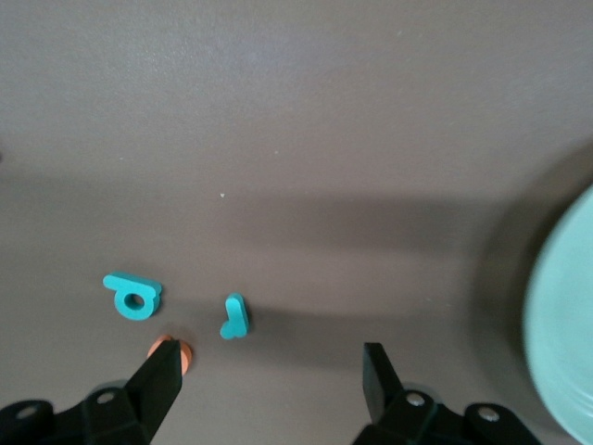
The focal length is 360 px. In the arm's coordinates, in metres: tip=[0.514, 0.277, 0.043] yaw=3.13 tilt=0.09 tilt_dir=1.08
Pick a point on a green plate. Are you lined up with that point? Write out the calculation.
Green plate: at (559, 303)
Spot straight below the gripper: (283, 306)
Offset right in the picture ≈ 0.156 m
Offset up in the picture ≈ 0.007 m
Picture right, in the arm's axes = (cos(yaw), sin(yaw)) = (cos(3.13), sin(3.13)) = (-1.000, 0.012)
Picture up, in the arm's axes = (-sin(yaw), cos(yaw)) = (-0.012, -1.000)
Move = offset right × picture right + offset up × picture up = 0.156 × (-1.000, 0.012) + 0.007 × (-0.012, -1.000) = (-0.156, -0.005) m
Goal = tip + move = (0.514, 0.277) + (-0.156, -0.005) = (0.358, 0.272) m
Length of the move = √((-0.156)² + (-0.005)²) = 0.156 m
Lined up (within 0.02 m)? 0.156 ≥ 0.02, so no
